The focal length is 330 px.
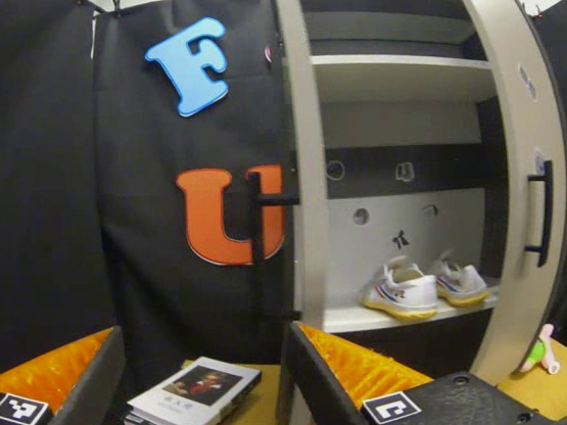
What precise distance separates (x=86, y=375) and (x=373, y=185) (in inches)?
26.60

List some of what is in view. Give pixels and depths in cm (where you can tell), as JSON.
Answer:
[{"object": "small soft toy", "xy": [539, 350]}, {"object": "pale shoe cabinet", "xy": [398, 79], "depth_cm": 50.2}]

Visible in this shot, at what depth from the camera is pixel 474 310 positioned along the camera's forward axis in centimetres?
46.0

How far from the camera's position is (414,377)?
9.9cm

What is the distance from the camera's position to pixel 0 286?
1.638ft

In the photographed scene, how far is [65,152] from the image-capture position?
0.69 m

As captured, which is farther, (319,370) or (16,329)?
(16,329)

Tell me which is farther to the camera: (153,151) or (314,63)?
(153,151)

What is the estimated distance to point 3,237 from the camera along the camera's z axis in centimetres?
51.7

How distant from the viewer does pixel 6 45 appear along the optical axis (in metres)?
0.45

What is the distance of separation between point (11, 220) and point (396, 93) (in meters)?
0.89

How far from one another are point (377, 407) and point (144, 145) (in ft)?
3.01

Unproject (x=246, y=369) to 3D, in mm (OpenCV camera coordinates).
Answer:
(-72, 456, 744)

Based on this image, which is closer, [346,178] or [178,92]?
[346,178]

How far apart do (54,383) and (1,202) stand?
0.69m

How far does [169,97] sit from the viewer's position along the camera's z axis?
0.85 metres

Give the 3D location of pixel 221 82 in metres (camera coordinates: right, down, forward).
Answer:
(-0.165, -0.423, 0.852)

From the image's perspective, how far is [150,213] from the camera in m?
0.86
